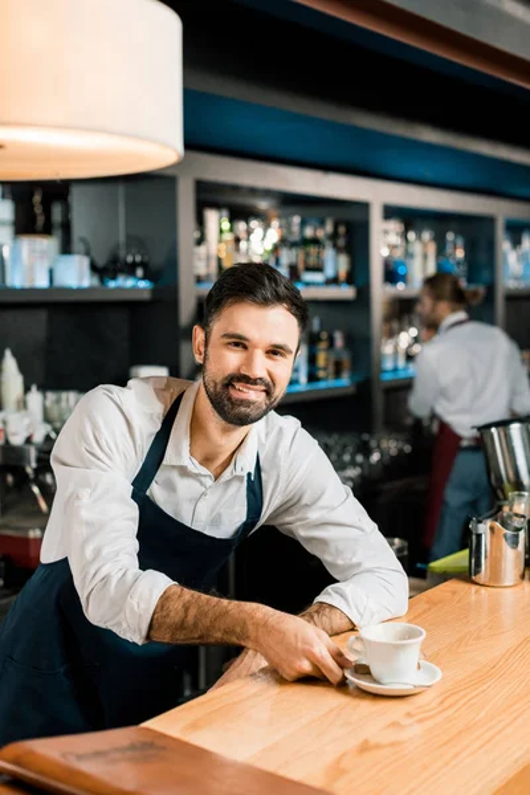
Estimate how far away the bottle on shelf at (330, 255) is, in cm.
538.3
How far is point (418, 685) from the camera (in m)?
1.76
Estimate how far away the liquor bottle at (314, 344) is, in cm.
535.9
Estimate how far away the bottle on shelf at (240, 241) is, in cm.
484.0
